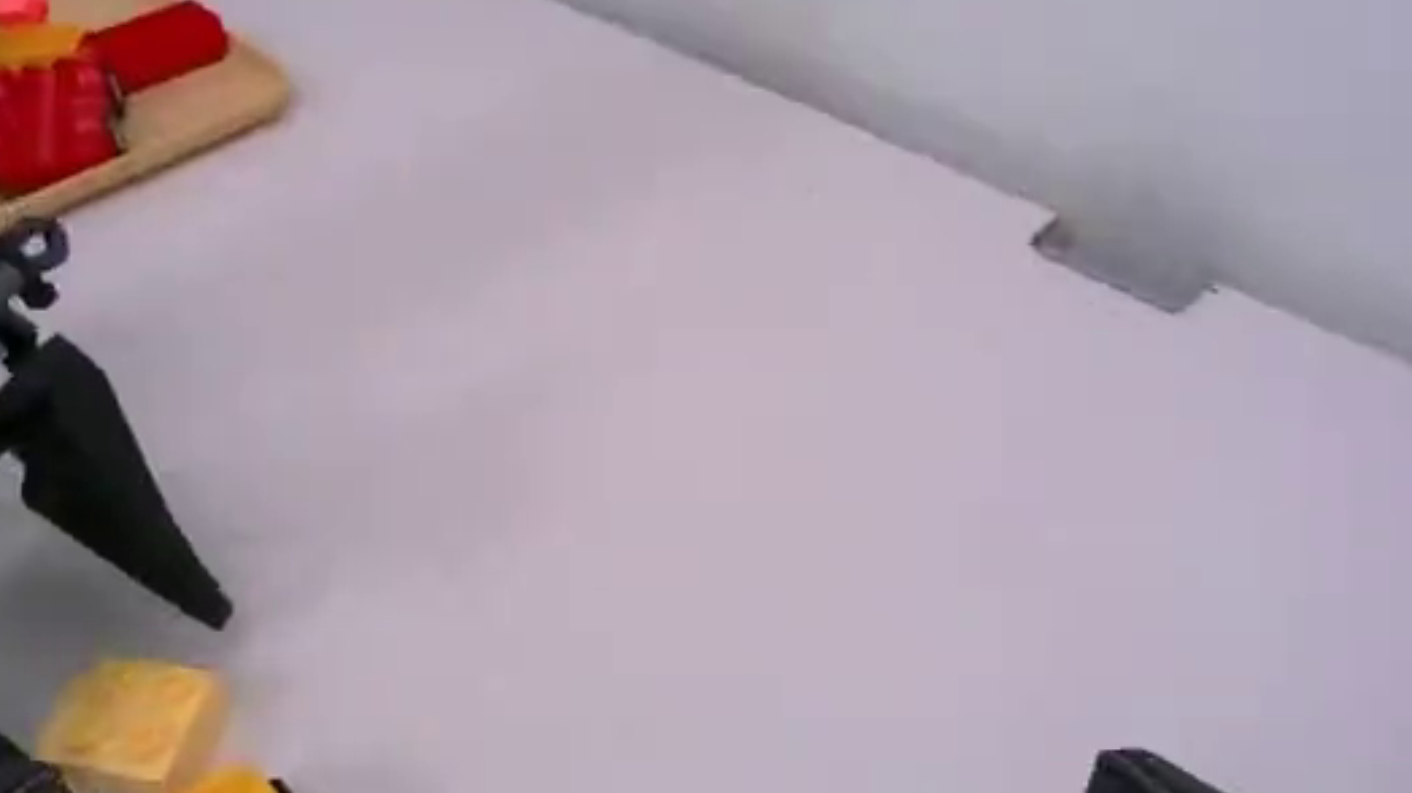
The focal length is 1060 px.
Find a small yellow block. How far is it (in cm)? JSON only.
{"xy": [133, 726], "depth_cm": 27.0}
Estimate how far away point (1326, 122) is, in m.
0.378
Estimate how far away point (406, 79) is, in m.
0.551
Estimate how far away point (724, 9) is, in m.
0.556
